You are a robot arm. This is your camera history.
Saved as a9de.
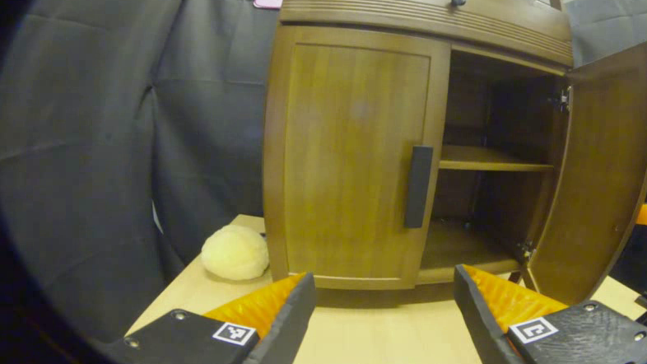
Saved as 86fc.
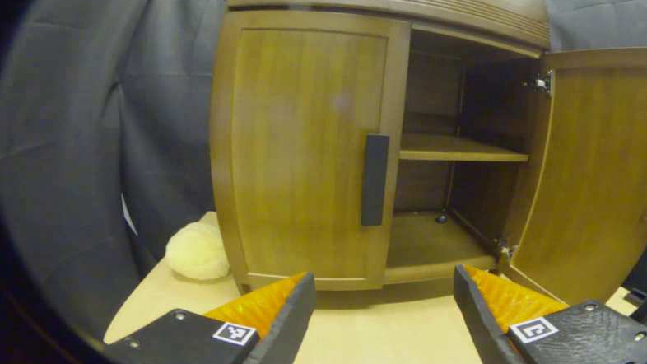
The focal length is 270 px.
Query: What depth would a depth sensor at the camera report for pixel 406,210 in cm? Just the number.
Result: 84.8
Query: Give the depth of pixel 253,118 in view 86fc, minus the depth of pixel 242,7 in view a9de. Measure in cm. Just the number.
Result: -51.5
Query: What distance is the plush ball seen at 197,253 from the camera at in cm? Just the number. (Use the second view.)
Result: 58.7
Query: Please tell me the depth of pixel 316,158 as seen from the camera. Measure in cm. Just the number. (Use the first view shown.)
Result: 44.3
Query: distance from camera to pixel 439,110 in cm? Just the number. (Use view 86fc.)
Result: 72.9
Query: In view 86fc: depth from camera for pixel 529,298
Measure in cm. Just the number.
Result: 8.6
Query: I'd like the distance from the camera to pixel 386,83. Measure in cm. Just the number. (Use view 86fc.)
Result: 35.5
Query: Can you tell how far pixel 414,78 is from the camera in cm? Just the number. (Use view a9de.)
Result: 39.1
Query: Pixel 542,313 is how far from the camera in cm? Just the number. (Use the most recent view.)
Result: 7.1
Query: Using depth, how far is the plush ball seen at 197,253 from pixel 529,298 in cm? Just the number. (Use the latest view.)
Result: 66.3
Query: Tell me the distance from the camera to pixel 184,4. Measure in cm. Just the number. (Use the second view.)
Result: 75.8
